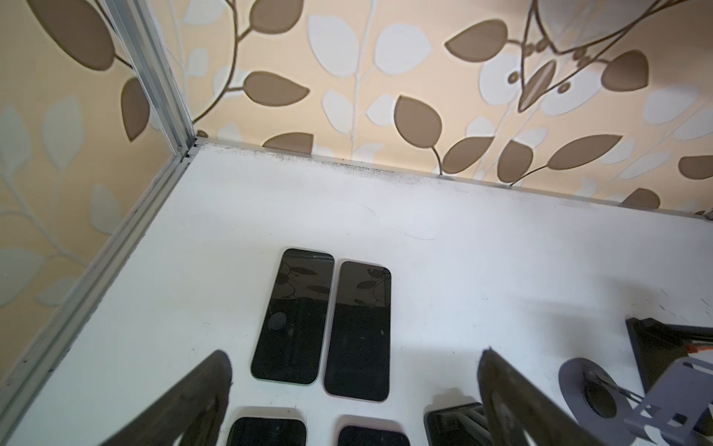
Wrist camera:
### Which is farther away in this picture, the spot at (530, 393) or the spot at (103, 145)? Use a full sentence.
Looking at the spot at (530, 393) and the spot at (103, 145), the one further back is the spot at (103, 145).

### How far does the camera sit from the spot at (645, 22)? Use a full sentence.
Measured from the camera, the spot at (645, 22) is 33.6 cm away.

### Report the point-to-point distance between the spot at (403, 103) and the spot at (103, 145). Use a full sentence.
From the spot at (403, 103) to the spot at (103, 145) it is 44.0 cm.

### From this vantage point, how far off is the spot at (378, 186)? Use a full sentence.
The z-distance from the camera to the spot at (378, 186) is 45.3 cm.

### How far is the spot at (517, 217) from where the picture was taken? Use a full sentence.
The camera is separated from the spot at (517, 217) by 46.3 cm.

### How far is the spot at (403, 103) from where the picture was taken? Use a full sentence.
The estimated depth of the spot at (403, 103) from the camera is 42.4 cm.

